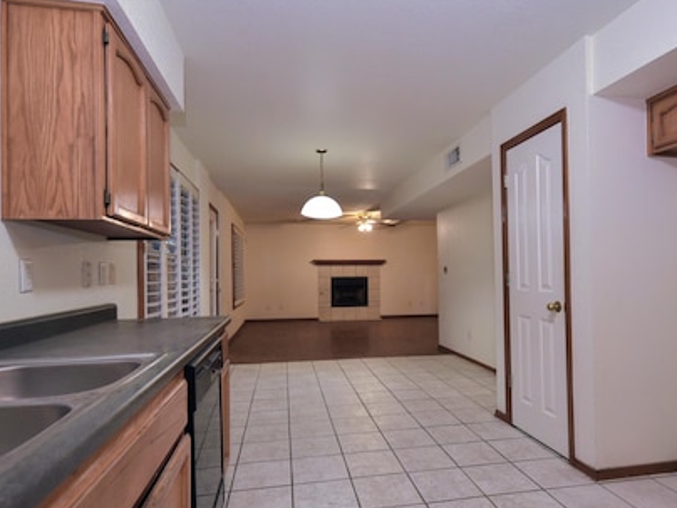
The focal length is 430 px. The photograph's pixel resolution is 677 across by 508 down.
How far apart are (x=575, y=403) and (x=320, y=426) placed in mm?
1760

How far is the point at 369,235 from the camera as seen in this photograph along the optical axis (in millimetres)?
10447

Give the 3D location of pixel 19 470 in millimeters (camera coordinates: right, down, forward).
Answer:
(-417, 285, 569)

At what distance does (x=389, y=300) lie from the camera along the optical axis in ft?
34.7

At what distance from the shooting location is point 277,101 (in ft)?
10.4

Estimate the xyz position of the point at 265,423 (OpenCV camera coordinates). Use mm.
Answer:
(-554, 1314, 3286)

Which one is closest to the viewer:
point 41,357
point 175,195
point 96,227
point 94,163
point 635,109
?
point 41,357

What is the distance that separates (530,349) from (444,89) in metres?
1.89

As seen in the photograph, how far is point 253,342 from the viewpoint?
7.15 meters

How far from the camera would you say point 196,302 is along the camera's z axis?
15.4 ft

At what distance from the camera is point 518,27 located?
224 cm

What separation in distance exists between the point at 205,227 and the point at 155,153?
9.77 feet

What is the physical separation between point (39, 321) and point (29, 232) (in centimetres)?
34

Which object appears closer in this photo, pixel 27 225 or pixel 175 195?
pixel 27 225

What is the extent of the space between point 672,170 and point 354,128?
7.55ft

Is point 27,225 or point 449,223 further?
point 449,223

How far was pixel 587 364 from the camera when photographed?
7.59ft

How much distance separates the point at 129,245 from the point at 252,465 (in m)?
1.58

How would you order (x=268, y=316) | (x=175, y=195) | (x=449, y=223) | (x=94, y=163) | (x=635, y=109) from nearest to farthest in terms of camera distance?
(x=94, y=163) < (x=635, y=109) < (x=175, y=195) < (x=449, y=223) < (x=268, y=316)

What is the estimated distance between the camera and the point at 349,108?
328 centimetres

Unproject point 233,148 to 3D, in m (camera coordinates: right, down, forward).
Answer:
(-1.02, -1.03, 4.29)

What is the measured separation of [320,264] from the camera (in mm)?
10264

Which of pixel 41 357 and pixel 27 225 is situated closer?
pixel 41 357
